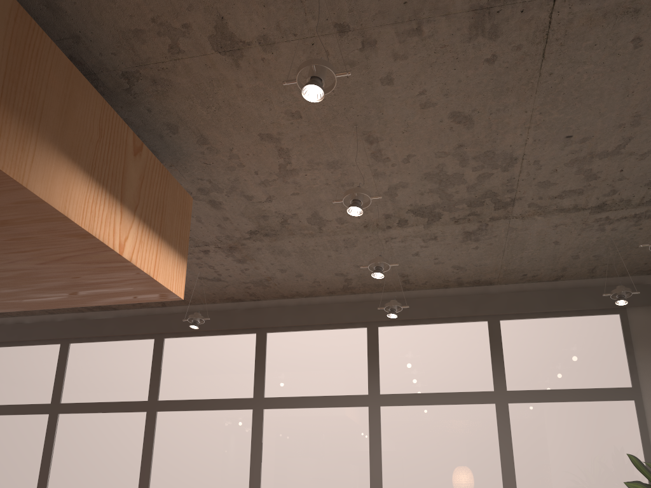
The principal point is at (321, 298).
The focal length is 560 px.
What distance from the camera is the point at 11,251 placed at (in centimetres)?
227

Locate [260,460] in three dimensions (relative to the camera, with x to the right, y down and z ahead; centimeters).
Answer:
(-52, 137, 475)

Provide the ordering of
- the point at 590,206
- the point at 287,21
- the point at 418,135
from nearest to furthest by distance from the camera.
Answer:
the point at 287,21, the point at 418,135, the point at 590,206

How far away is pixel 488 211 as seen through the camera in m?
3.55

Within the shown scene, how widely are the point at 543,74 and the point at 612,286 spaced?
271 centimetres

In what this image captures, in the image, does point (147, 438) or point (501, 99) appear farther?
point (147, 438)

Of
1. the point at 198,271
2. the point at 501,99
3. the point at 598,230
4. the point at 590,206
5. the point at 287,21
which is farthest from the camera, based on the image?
the point at 198,271

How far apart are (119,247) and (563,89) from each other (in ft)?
6.66

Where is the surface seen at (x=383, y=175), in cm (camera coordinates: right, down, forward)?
(35, -69, 315)

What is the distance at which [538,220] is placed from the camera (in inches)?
144

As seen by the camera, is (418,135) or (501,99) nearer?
(501,99)

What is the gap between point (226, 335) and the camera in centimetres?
520

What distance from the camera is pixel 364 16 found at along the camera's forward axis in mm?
2099

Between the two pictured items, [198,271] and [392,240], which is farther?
[198,271]

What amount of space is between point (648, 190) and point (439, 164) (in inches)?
51.1

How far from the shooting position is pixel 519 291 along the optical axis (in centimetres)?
474

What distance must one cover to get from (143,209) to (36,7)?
2.76 ft

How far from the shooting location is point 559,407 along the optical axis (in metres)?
4.37

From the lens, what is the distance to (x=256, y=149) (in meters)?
2.92

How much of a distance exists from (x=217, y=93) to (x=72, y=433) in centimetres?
394

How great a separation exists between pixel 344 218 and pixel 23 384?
3.85 meters

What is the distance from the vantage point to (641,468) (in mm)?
3742

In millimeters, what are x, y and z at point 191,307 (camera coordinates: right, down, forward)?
(-1245, 84, 5384)
